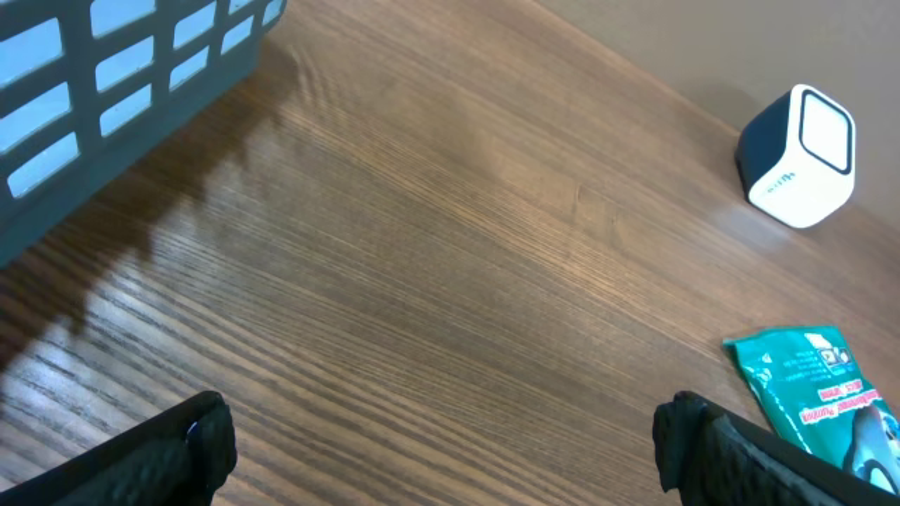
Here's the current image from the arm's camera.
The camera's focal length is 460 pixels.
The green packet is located 342 mm from the end effector's fingertips.
